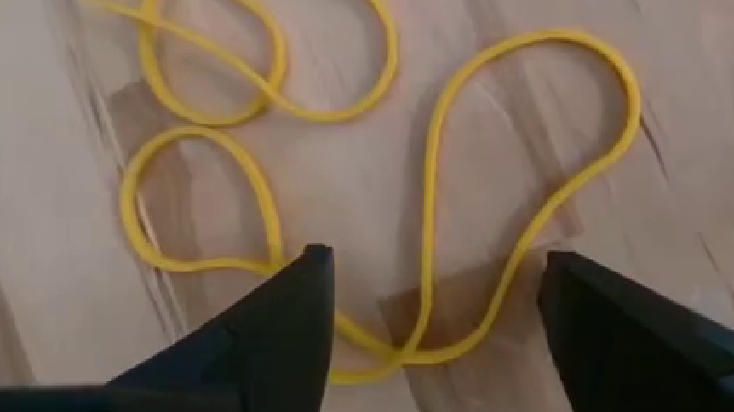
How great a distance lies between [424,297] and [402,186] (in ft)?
0.065

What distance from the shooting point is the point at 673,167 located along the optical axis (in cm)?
8.6

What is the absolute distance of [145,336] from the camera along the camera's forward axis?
0.360 feet

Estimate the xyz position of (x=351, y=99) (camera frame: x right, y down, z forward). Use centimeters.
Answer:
(-0.3, -1.8, 9.5)

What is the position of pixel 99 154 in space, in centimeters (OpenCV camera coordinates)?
(-5.0, -1.0, 10.6)

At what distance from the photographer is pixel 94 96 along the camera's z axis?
0.342 feet

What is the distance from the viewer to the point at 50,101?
4.18 inches

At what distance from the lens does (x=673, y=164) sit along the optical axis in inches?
3.39

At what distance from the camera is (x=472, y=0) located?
88mm

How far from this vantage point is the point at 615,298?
79 millimetres

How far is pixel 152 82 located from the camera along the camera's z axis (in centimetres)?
10.1

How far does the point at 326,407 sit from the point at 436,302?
30 mm

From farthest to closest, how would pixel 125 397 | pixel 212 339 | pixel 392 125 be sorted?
pixel 392 125 > pixel 212 339 > pixel 125 397

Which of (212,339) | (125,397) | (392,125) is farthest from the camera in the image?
(392,125)

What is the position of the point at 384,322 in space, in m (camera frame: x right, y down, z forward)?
(0.003, 0.021, 0.100)

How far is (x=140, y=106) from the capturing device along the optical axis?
103 millimetres

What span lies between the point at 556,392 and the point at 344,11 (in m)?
0.075

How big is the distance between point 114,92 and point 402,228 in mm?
59

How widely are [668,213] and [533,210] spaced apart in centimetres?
2.1

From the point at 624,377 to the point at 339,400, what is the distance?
51 millimetres

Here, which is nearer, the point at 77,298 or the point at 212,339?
the point at 212,339

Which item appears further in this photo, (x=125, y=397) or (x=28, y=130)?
(x=28, y=130)

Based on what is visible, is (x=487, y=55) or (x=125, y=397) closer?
(x=125, y=397)
